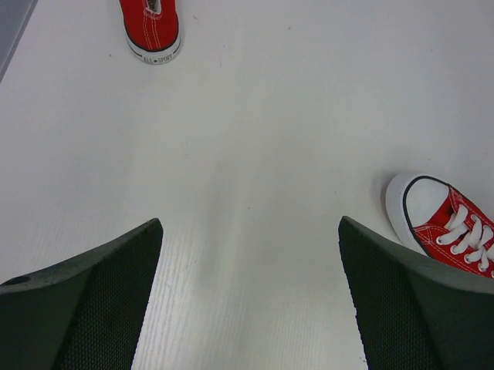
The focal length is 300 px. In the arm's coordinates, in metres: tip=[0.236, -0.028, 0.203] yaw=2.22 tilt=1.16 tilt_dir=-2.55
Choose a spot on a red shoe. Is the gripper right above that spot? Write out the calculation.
Red shoe: pixel (150, 19)
Where the gripper would land: (227, 250)
Gap right in the image: about -0.091 m
Gap up in the image: about 0.240 m
Image right, in the arm's axes = (cos(yaw), sin(yaw)) = (cos(2.22), sin(2.22)) = (-0.605, 0.797)
Image up, in the arm's axes = (-sin(yaw), cos(yaw)) = (-0.797, -0.605)
Move = gap right * image right + gap up * image up = -0.091 * (-0.605, 0.797) + 0.240 * (-0.797, -0.605) = (-0.136, -0.218) m
Goal = tip + move = (0.236, -0.028) + (-0.136, -0.218) = (0.100, -0.246) m
Length of the move = sqrt((-0.136)^2 + (-0.218)^2) = 0.257 m
Lined up (within 0.02 m)? 0.257 >= 0.02, so no
